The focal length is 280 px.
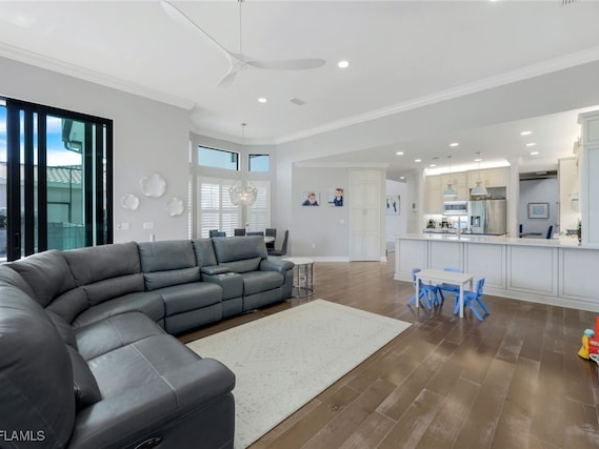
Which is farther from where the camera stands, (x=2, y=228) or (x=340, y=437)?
(x=2, y=228)

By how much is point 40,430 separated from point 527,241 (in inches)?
226

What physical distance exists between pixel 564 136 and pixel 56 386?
7.30 meters

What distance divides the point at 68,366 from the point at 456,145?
21.5 feet

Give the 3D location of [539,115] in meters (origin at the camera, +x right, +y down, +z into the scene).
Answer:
(3.50, -1.59, 4.00)

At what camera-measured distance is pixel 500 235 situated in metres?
7.45

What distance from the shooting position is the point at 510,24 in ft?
10.2

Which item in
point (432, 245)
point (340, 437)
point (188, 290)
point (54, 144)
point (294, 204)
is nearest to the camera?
point (340, 437)

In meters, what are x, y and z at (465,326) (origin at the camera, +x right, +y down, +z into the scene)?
(2.02, 1.24, 3.37)

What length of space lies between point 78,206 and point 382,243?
6893 mm

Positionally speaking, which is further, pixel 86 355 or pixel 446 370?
pixel 446 370

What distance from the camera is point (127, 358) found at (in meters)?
1.86

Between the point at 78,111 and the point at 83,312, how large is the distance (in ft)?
11.2

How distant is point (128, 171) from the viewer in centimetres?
496

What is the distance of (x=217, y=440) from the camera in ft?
4.69

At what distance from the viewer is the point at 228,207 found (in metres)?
8.16

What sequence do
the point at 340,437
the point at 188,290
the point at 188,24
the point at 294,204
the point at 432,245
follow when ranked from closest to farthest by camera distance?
the point at 340,437
the point at 188,24
the point at 188,290
the point at 432,245
the point at 294,204

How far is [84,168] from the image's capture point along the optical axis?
4671 millimetres

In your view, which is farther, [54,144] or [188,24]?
[54,144]

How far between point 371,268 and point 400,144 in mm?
3052

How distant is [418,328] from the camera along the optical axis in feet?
10.9

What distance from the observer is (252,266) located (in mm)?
4543

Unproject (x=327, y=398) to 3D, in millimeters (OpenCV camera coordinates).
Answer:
(219, 1311, 2134)
